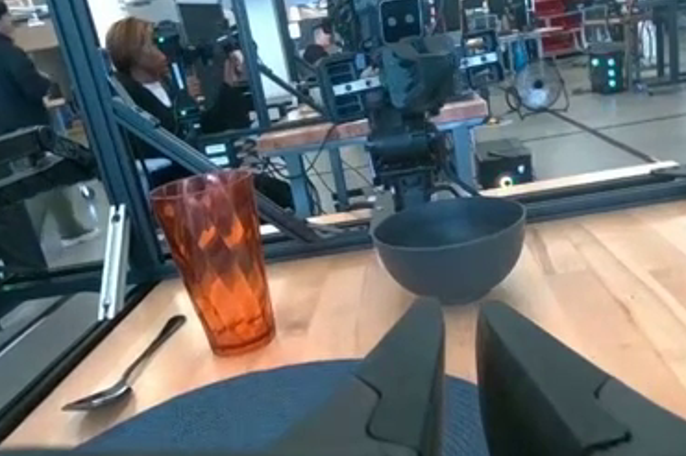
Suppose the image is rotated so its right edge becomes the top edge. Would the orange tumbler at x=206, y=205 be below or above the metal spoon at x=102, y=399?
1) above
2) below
1
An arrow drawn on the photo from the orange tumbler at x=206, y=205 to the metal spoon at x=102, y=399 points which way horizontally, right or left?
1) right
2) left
2
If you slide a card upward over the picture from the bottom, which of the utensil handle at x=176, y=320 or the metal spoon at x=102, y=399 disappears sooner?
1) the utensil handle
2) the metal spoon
2
